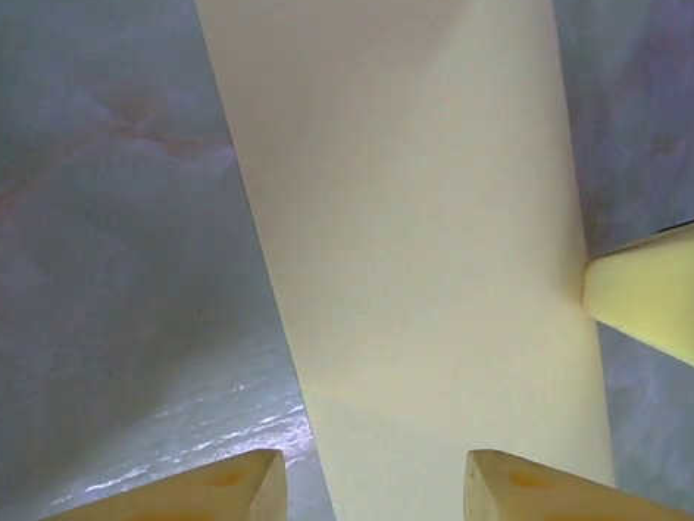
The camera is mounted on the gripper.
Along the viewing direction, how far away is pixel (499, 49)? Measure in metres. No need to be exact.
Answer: 0.15 metres
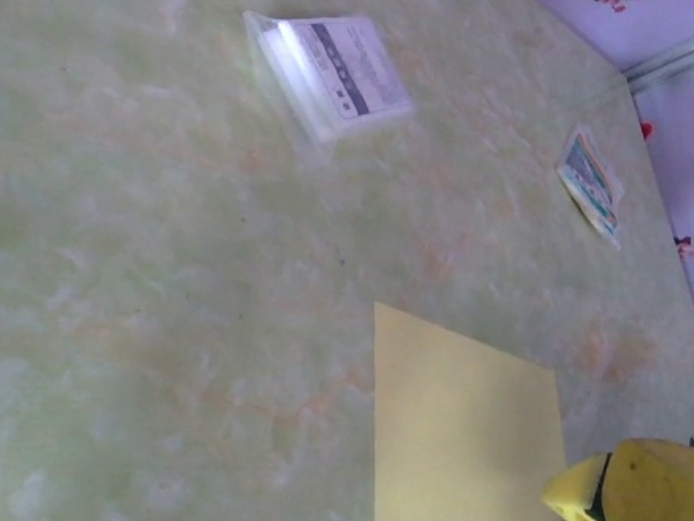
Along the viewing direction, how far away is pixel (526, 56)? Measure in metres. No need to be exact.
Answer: 0.63 metres
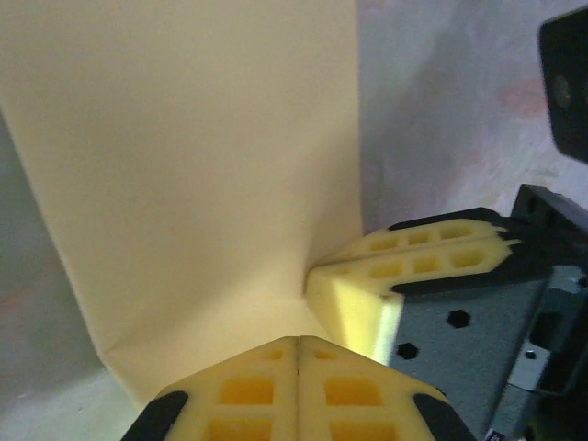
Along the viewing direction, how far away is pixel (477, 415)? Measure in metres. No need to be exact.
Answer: 0.11 metres
